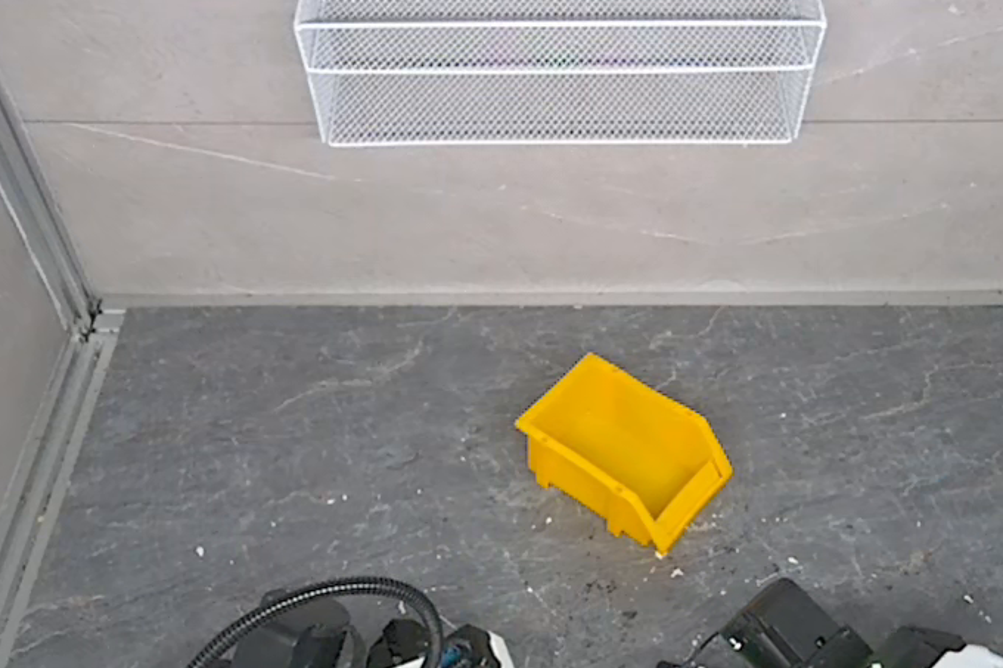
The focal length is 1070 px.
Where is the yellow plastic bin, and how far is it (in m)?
(605, 438), 1.093 m
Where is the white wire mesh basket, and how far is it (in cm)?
(368, 19), 94.2 cm
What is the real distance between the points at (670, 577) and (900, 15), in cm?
56.7
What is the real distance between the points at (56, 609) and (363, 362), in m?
0.394
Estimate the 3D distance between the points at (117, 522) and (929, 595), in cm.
78.0
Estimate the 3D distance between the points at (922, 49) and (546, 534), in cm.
59.0
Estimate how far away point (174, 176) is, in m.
1.139
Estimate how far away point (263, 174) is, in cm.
113.9
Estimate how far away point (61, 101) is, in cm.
107.2
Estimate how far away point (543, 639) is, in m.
0.971
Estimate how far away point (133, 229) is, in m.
1.197
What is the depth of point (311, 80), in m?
0.908
